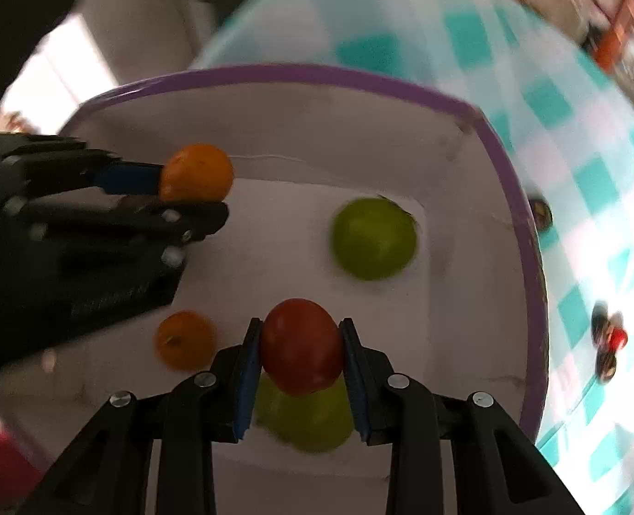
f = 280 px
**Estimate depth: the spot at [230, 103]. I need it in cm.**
about 16.2cm

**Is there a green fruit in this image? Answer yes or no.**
yes

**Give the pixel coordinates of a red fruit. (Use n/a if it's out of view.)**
[301, 346]

